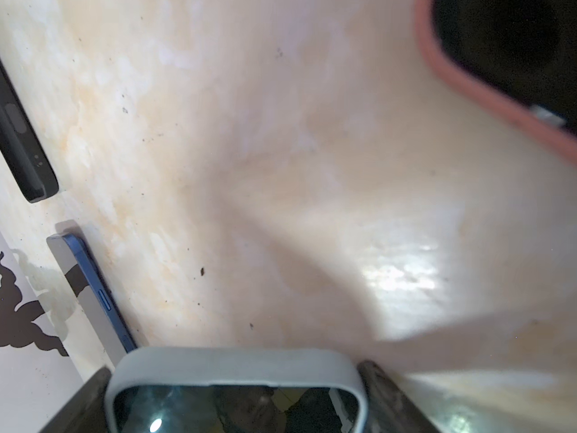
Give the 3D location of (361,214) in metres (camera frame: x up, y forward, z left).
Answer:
(0.001, 0.080, -0.017)

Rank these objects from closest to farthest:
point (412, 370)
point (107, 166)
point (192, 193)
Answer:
point (412, 370) → point (192, 193) → point (107, 166)

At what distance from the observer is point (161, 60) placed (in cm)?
9.4

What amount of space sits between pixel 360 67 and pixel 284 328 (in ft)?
0.284

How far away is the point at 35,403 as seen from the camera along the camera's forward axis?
0.518 m

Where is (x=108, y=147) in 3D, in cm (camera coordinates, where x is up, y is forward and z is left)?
(3.2, 13.5, 8.8)

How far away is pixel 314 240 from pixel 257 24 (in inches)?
2.20

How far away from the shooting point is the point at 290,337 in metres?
0.117

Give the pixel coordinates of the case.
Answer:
[233,362]

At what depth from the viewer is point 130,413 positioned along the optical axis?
0.081 m

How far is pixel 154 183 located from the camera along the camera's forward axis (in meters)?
0.126

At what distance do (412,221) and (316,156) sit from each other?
26mm

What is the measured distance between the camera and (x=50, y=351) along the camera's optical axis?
21.41 inches

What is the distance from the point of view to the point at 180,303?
0.515 feet

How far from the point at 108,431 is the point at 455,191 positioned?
4.09 inches

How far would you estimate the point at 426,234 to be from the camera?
0.074m

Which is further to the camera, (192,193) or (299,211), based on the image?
(192,193)

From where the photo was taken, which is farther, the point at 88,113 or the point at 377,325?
the point at 88,113
